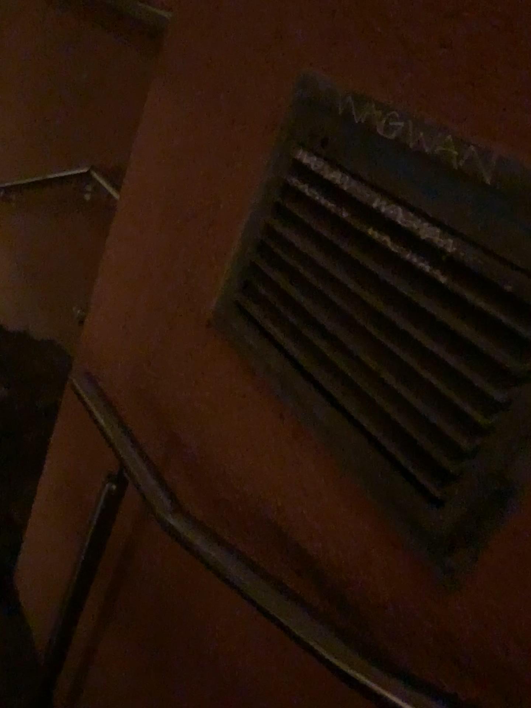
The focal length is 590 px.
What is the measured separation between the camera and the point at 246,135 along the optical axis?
0.88m

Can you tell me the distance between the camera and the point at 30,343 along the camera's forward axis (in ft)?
9.33

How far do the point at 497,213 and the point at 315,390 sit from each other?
11.7 inches

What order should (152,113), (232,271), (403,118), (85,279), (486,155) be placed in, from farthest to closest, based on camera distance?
(85,279) > (152,113) > (232,271) > (403,118) > (486,155)

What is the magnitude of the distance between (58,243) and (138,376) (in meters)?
2.19

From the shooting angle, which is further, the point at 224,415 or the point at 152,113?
the point at 152,113

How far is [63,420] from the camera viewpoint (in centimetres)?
148

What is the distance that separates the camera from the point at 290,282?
77cm

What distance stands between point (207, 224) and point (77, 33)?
2.48 metres

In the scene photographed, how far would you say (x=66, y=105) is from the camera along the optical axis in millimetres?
3008

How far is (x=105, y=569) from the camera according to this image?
118 centimetres

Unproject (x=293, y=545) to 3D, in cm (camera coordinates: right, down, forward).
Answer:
(4, 26, 77)

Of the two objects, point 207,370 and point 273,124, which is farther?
point 207,370

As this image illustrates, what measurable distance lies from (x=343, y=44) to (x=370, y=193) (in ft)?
0.70

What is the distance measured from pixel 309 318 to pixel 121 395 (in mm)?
553

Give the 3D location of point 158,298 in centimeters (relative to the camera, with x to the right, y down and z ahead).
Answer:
(-19, -9, 106)

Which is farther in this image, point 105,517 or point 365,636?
point 105,517

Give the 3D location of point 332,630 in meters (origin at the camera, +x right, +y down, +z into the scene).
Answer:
(0.07, 0.30, 0.63)

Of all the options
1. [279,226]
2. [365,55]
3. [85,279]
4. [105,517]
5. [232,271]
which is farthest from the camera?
[85,279]

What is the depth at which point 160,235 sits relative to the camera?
3.49ft

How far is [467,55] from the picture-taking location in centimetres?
59

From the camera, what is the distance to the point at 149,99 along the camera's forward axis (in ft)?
3.64

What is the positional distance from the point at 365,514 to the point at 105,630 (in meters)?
0.82
